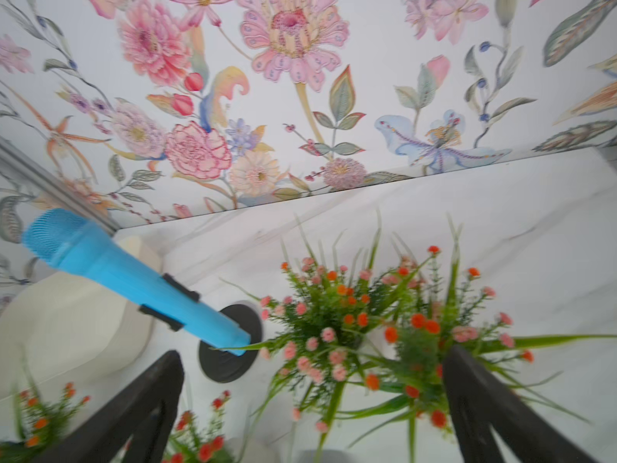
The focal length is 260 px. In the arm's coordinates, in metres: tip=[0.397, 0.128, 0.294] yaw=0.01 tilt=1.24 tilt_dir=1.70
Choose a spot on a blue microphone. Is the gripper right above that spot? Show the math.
Blue microphone: at (64, 238)
Going straight down, the gripper lands at: (393, 445)
Error right in the picture ≈ -0.223 m
Error up in the picture ≈ 0.113 m
Picture right, in the arm's axes = (cos(yaw), sin(yaw)) = (cos(0.01), sin(0.01)) = (1.000, 0.010)
Picture up, in the arm's axes = (-sin(yaw), cos(yaw)) = (-0.010, 1.000)
Move = error right × picture right + error up × picture up = -0.223 × (1.000, 0.010) + 0.113 × (-0.010, 1.000) = (-0.224, 0.111) m
Goal = tip + move = (0.397, 0.128) + (-0.224, 0.111) = (0.173, 0.239) m
Length of the move = √((-0.224)² + 0.111²) = 0.250 m
Lined up (within 0.02 m)? 0.250 ≥ 0.02, so no
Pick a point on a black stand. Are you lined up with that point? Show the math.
Black stand: at (223, 367)
Going straight down, the gripper lands at: (393, 445)
Error right in the picture ≈ -0.230 m
Error up in the picture ≈ 0.089 m
Picture right, in the arm's axes = (cos(yaw), sin(yaw)) = (cos(0.01), sin(0.01)) = (1.000, 0.010)
Picture up, in the arm's axes = (-sin(yaw), cos(yaw)) = (-0.010, 1.000)
Move = error right × picture right + error up × picture up = -0.230 × (1.000, 0.010) + 0.089 × (-0.010, 1.000) = (-0.231, 0.087) m
Goal = tip + move = (0.397, 0.128) + (-0.231, 0.087) = (0.166, 0.215) m
Length of the move = √((-0.231)² + 0.087²) = 0.247 m
Lined up (within 0.02 m)? 0.247 ≥ 0.02, so no
